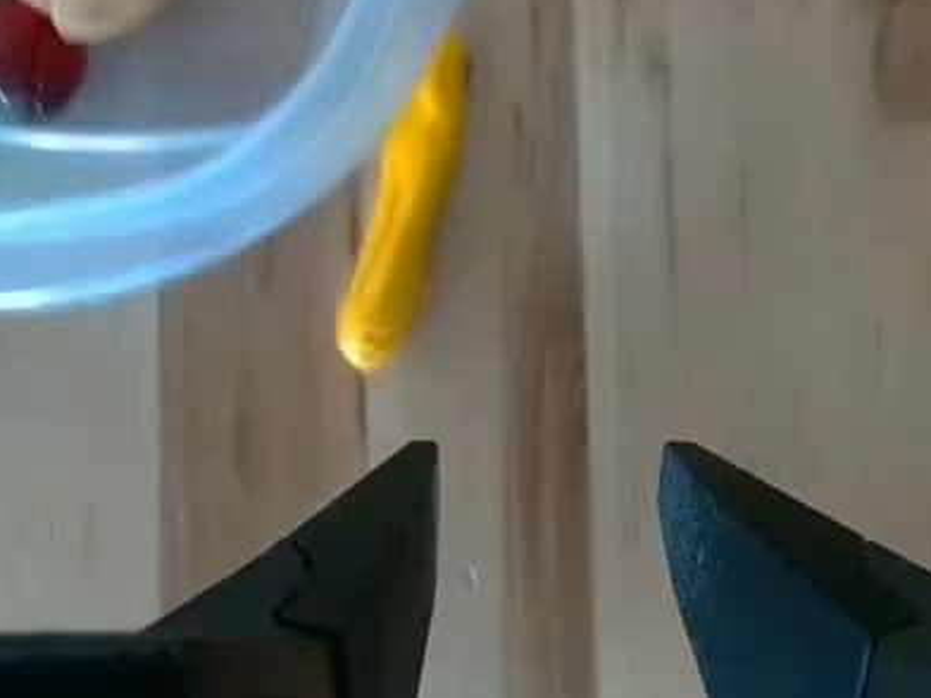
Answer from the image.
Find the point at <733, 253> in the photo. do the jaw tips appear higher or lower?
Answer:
lower
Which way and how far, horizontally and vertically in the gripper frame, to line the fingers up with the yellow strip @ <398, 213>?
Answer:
0.029 m left, then 0.028 m up
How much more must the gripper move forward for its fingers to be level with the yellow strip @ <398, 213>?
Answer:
0.056 m
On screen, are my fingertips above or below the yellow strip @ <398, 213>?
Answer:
below
